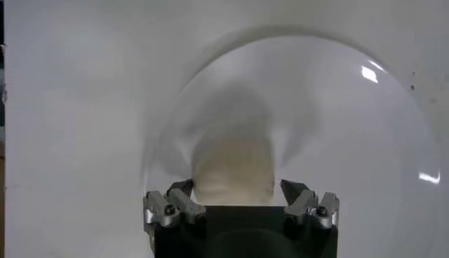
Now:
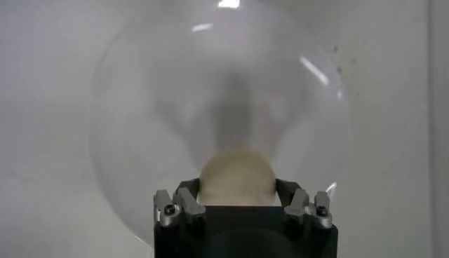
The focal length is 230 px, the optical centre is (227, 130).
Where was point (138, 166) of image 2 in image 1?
hidden
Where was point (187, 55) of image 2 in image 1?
[253, 108]
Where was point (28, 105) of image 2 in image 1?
[72, 173]
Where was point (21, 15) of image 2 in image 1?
[62, 70]
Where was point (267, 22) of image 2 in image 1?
[344, 66]
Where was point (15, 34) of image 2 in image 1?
[56, 92]
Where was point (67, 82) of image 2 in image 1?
[115, 144]
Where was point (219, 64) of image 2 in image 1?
[288, 115]
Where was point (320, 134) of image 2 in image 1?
[404, 191]
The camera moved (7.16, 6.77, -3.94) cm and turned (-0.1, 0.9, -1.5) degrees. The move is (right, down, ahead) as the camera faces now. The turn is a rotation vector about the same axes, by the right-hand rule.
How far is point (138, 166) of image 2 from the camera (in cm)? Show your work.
Same point in image 1: hidden, so can't triangulate
Depth by eye ≈ 27.6 cm
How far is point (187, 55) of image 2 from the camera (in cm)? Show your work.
Same point in image 1: (253, 108)
Lens distortion: small
Corrected for the turn = (253, 108) rotated by (0.1, -0.9, 1.5) degrees = (250, 108)
Shift in x = 250 − 187 = 63 px
Pixels from centre = 250 − 227 = 23 px
Depth = (focal length × move right − pixels from centre × move ahead) / shift = (230 × 7.16 − 23 × (-3.94)) / 63 = (1646.8 − (-90.62)) / 63 = 1737.42 / 63 = 27.6 cm
